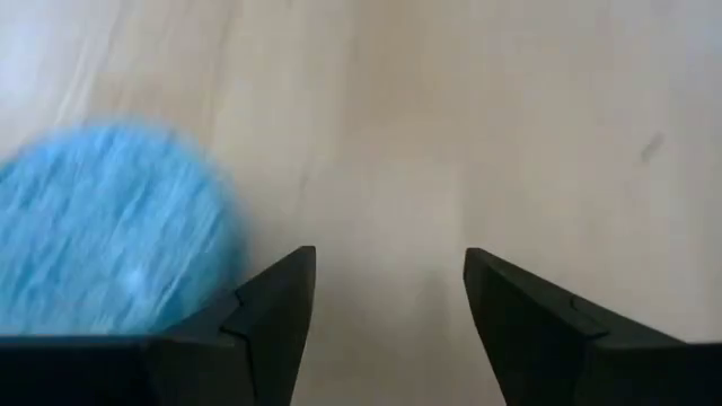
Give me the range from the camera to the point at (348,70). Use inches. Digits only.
6
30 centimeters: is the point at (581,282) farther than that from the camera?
No.
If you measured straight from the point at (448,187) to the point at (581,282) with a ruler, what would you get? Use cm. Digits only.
6
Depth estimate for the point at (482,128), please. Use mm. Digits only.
138
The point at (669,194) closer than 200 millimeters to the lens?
Yes.
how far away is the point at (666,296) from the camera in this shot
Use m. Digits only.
0.13
